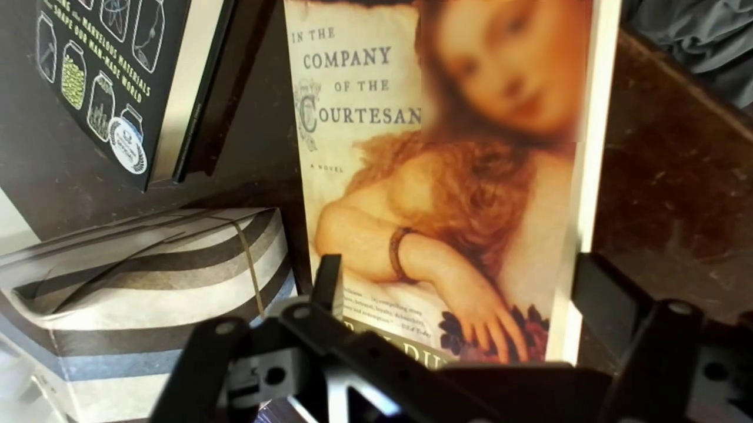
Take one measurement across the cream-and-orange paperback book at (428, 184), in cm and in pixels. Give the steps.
Actual size ~ 12.9 cm
Edges: (303, 184), (597, 184)
Apparent size = 597 - 303 = 294 px
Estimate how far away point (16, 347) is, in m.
0.185
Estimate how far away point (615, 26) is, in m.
0.136
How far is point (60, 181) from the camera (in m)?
0.419
